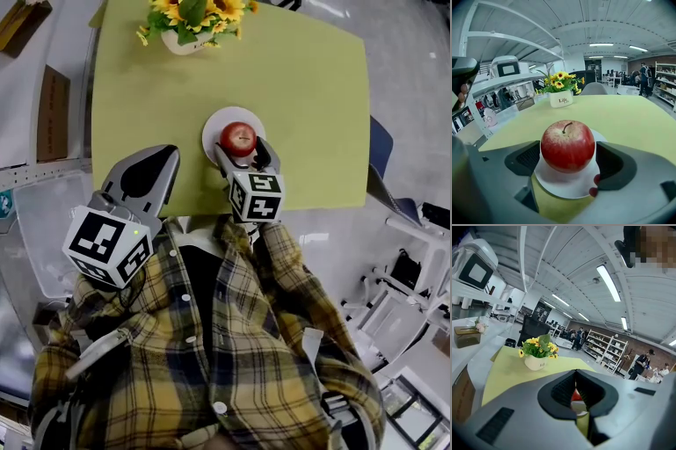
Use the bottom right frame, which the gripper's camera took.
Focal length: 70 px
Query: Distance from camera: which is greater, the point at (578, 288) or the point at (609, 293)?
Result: The point at (578, 288).
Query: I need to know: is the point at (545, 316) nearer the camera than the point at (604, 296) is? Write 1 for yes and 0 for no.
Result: 0
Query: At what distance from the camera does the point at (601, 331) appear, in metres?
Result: Around 4.35m.
